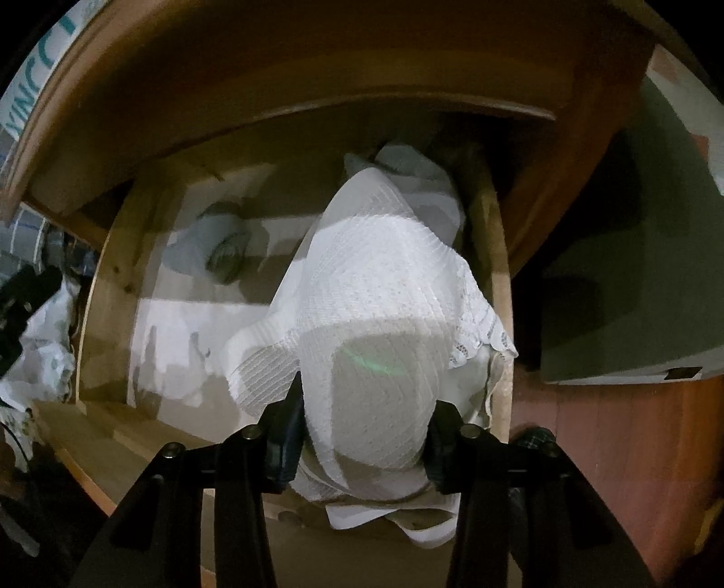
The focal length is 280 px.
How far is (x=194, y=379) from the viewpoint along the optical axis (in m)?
0.213

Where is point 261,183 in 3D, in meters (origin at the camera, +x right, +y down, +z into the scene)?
(-0.102, -0.127, 0.255)

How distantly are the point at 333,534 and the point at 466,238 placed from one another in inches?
7.35

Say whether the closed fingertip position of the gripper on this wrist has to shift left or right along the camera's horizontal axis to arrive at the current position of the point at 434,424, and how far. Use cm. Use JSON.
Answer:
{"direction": "right", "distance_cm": 2.3}

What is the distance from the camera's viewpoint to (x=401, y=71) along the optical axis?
66mm

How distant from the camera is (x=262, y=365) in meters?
0.117

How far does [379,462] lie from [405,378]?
0.104 ft

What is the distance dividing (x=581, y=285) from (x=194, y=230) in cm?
38.6

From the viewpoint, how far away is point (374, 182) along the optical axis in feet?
0.316

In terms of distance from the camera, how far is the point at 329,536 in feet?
0.329

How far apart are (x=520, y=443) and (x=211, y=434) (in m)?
0.420

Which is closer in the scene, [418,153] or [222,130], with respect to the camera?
[222,130]

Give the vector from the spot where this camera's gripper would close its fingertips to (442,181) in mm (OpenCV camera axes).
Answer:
(54, -122, 42)

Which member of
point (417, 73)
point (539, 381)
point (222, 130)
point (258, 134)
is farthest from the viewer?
point (539, 381)

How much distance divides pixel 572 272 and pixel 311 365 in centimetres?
29.7

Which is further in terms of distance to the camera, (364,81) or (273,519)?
(273,519)

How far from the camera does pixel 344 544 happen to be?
0.313ft

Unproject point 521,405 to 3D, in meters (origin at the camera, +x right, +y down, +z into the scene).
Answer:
(0.258, 0.159, 0.376)

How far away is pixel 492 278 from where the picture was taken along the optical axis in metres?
0.129

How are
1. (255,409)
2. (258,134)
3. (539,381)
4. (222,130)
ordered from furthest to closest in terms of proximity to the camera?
(539,381)
(258,134)
(255,409)
(222,130)

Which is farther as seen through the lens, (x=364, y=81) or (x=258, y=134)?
(x=258, y=134)

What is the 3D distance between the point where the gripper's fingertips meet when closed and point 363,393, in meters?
0.046

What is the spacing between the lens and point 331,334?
0.088 meters

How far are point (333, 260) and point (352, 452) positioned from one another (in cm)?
6.6

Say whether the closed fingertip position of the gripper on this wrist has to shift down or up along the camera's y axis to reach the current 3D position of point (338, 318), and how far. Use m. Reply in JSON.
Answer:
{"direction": "up", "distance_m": 0.033}

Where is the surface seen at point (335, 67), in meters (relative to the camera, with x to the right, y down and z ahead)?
(-0.008, -0.079, 0.066)

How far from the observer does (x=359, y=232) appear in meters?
0.092
